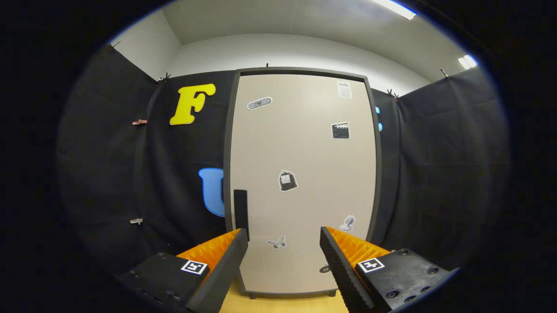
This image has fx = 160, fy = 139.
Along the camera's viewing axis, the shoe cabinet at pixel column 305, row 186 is 0.335 m out.
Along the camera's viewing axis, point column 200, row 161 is 0.761 m out.
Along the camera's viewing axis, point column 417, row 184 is 0.719 m out.
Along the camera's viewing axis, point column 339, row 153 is 0.336 m out.
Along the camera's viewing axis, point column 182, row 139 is 0.774 m out.
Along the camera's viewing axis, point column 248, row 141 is 0.352 m out.
